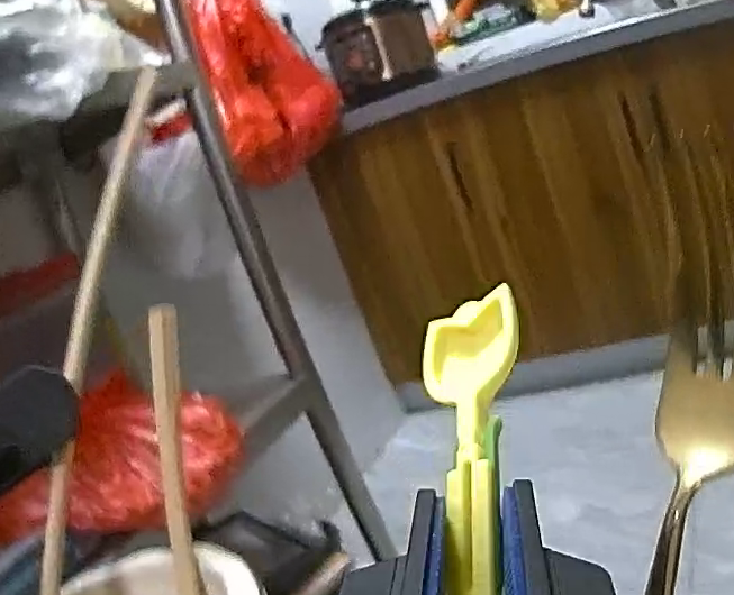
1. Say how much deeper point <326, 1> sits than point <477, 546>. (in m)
1.83 m
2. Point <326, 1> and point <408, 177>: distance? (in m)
0.74 m
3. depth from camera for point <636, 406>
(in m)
1.39 m
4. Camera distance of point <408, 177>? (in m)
1.58 m
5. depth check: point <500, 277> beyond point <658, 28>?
yes
